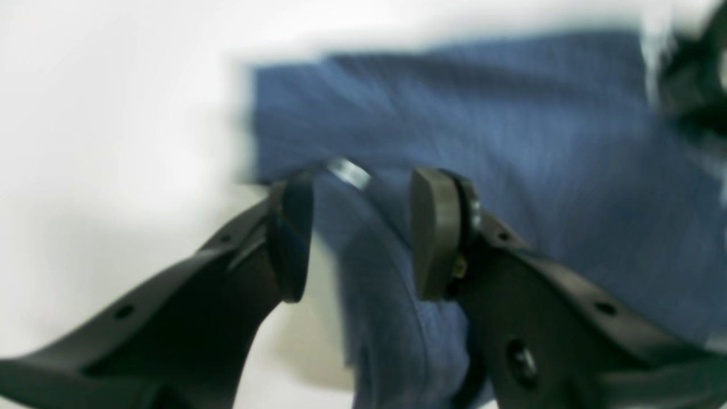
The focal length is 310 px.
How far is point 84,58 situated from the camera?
21.2 centimetres

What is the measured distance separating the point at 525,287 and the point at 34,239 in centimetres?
29.9

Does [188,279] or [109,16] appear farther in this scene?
[109,16]

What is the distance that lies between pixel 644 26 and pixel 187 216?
307 mm

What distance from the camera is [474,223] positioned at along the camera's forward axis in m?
0.082

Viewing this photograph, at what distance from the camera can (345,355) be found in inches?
6.90

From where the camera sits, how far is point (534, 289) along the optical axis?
65 millimetres

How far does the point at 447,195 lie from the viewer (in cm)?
8.5

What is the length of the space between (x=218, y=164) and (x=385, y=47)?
0.417 feet

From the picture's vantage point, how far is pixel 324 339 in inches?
7.02

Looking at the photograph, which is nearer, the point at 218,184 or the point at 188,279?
the point at 188,279

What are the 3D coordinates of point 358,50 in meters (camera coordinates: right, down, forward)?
(-0.007, -0.098, 0.191)

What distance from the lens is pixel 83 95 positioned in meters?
0.210

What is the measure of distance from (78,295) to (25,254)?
0.052 meters

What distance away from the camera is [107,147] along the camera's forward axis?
0.205 metres

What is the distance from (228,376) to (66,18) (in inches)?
11.58

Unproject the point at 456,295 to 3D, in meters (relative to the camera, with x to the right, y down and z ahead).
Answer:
(0.026, 0.027, 0.094)

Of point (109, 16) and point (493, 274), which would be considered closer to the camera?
point (493, 274)

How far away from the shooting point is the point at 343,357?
0.176 m

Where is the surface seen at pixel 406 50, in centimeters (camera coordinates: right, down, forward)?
(2.2, -9.6, 18.8)

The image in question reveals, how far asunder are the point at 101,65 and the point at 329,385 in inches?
10.27
